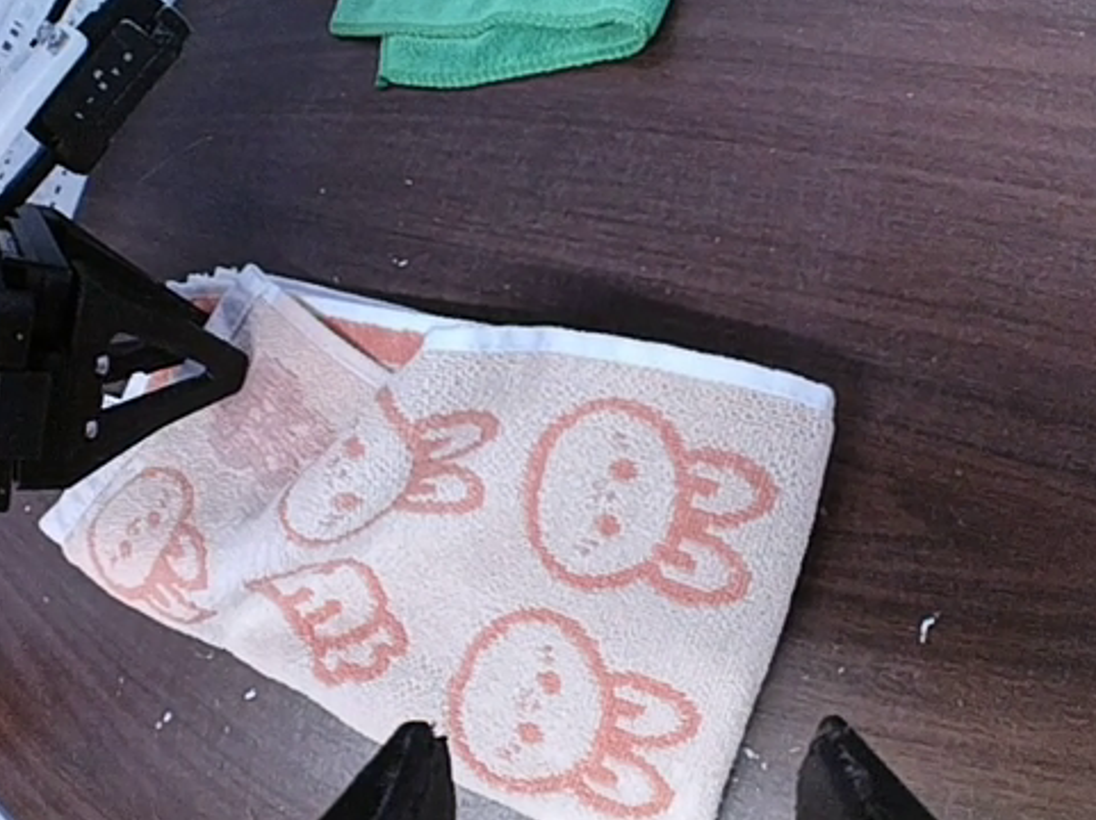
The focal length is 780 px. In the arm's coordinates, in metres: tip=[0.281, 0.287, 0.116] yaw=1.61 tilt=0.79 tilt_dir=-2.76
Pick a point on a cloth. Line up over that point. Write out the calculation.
Cloth: at (522, 538)
Where the gripper would land: (741, 682)
Gap right in the image ~ -0.057 m
Gap up in the image ~ 0.038 m
Image right, in the arm's axes = (cos(yaw), sin(yaw)) = (cos(1.61), sin(1.61)) = (-0.039, 0.999)
Image up, in the arm's axes = (-sin(yaw), cos(yaw)) = (-0.999, -0.039)
Move = gap right * image right + gap up * image up = -0.057 * (-0.039, 0.999) + 0.038 * (-0.999, -0.039) = (-0.036, -0.058) m
Goal = tip + move = (0.281, 0.287) + (-0.036, -0.058) = (0.245, 0.229) m
Length of the move = sqrt((-0.036)**2 + (-0.058)**2) = 0.068 m
Lined up to begin with (within 0.02 m)? 0.068 >= 0.02, so no
